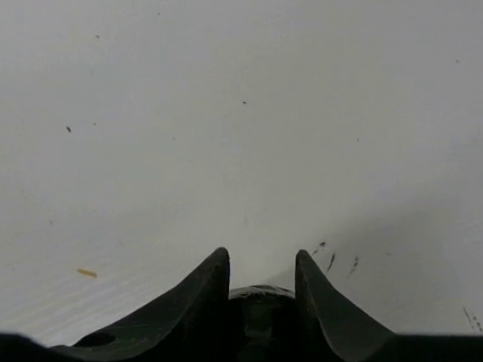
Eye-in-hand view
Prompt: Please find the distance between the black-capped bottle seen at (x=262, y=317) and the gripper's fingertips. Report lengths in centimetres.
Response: approx 2.6 cm

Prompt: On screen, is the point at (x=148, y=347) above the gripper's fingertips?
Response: no

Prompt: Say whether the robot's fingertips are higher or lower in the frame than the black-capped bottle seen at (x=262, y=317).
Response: higher

